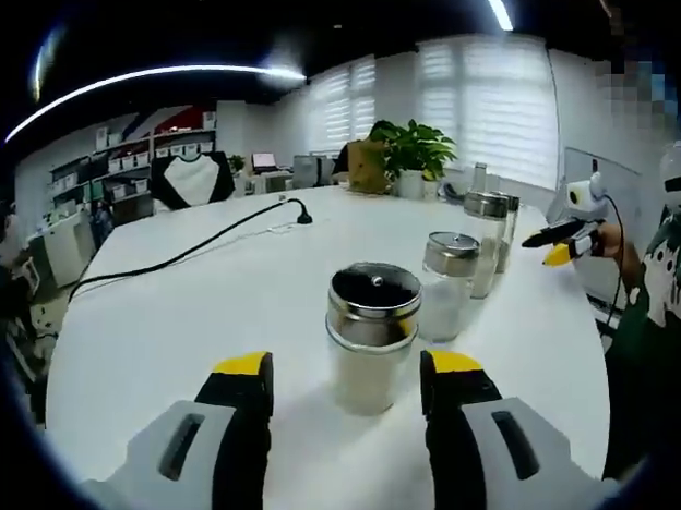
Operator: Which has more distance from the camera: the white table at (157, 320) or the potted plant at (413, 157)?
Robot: The potted plant.
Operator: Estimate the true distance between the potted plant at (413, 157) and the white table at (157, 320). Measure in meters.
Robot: 0.993 meters.
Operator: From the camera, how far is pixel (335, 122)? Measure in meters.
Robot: 3.292 meters.
